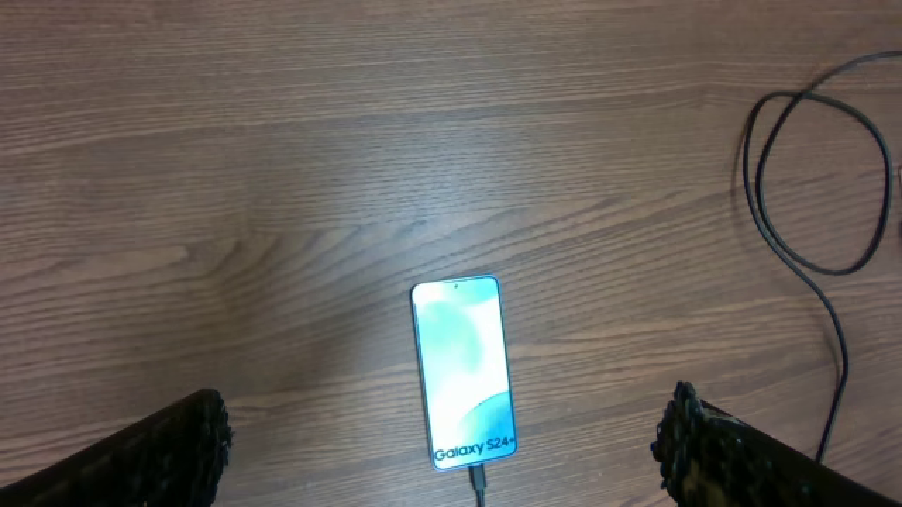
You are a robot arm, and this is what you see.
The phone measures 7.3 centimetres across.
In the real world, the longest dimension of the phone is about 15.9 centimetres.
